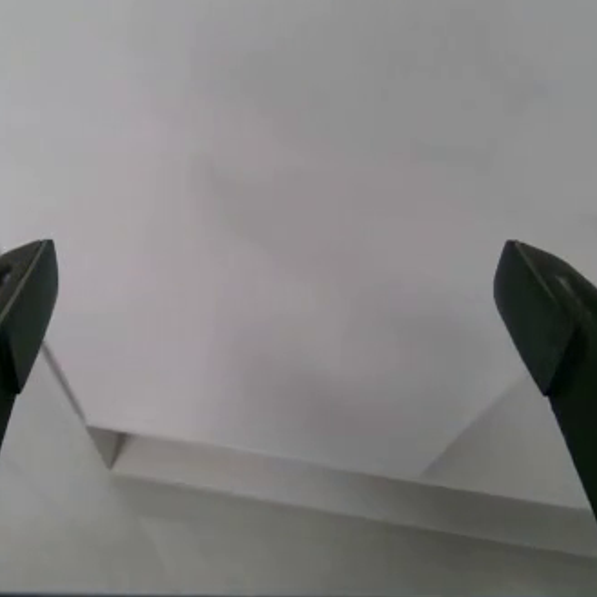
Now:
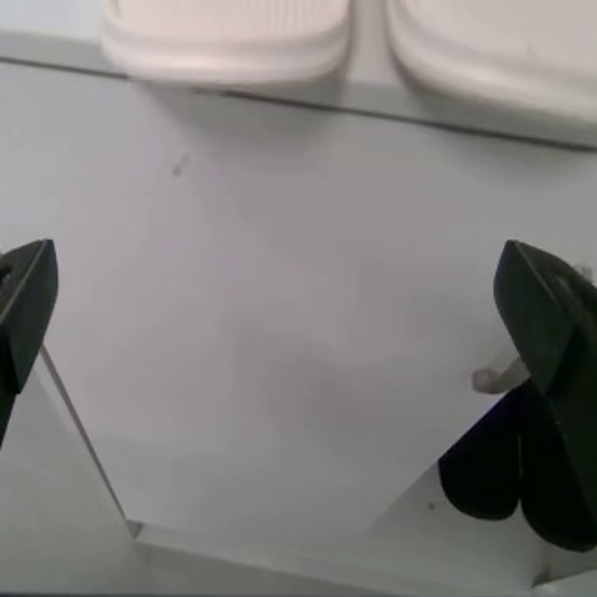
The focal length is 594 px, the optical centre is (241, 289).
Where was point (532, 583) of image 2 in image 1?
out of view
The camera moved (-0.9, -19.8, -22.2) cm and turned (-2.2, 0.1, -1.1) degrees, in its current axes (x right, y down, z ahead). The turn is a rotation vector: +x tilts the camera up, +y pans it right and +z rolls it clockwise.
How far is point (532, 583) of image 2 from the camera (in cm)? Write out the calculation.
Same point in image 1: out of view, so can't triangulate
Depth ≈ 67.4 cm
